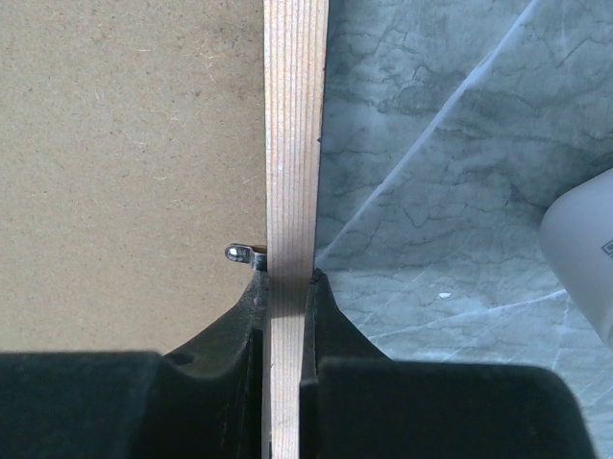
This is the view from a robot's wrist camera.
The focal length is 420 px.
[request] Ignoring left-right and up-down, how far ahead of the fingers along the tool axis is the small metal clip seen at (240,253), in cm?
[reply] 0.8 cm forward.
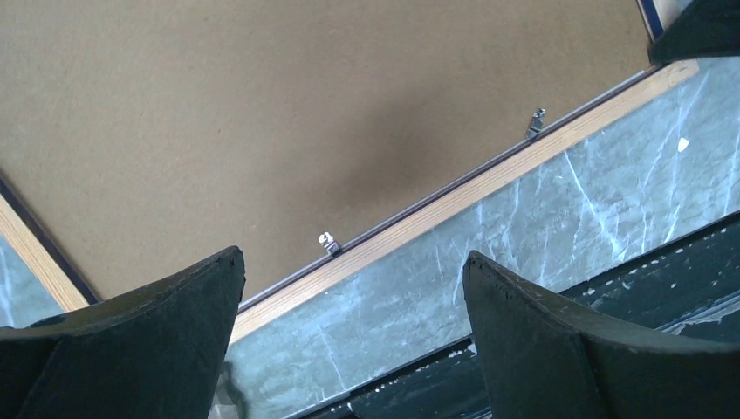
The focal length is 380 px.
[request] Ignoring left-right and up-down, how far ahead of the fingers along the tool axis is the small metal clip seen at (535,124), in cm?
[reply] 12.9 cm forward.
